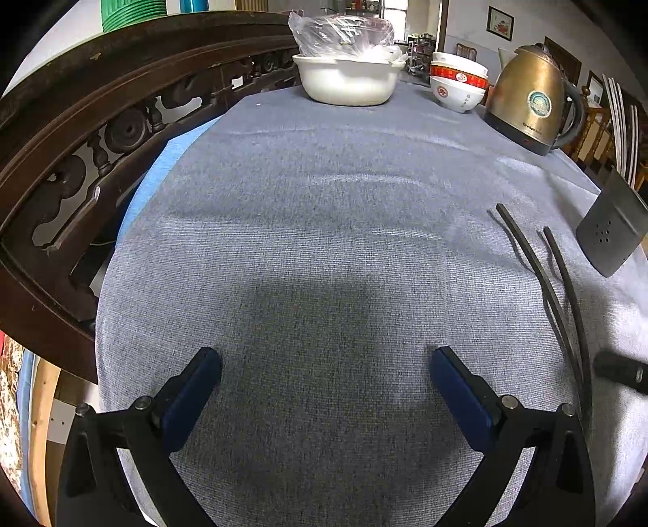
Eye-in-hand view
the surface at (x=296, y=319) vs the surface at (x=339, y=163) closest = surface at (x=296, y=319)
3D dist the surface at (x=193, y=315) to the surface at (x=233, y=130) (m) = 0.252
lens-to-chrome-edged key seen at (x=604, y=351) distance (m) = not visible
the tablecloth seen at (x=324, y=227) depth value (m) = 0.158
